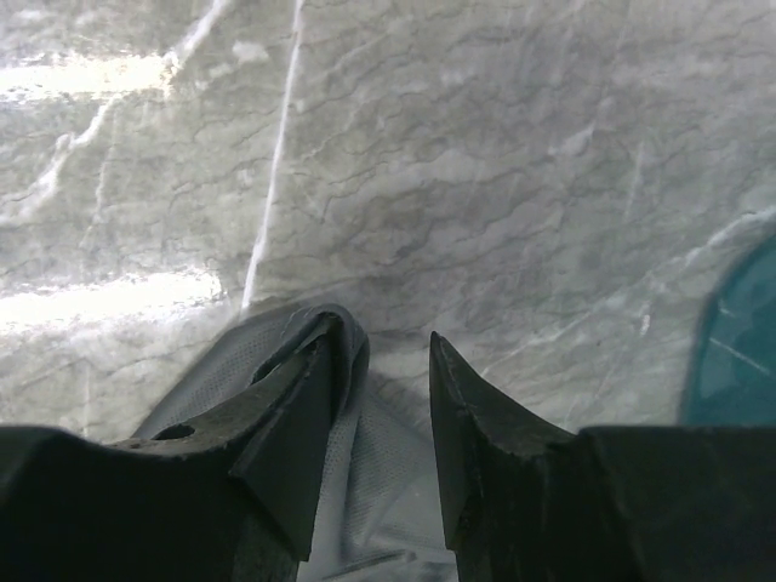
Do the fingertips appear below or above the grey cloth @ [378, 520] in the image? above
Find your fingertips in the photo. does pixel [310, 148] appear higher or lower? higher
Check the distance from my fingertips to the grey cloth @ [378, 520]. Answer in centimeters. around 7.1 cm
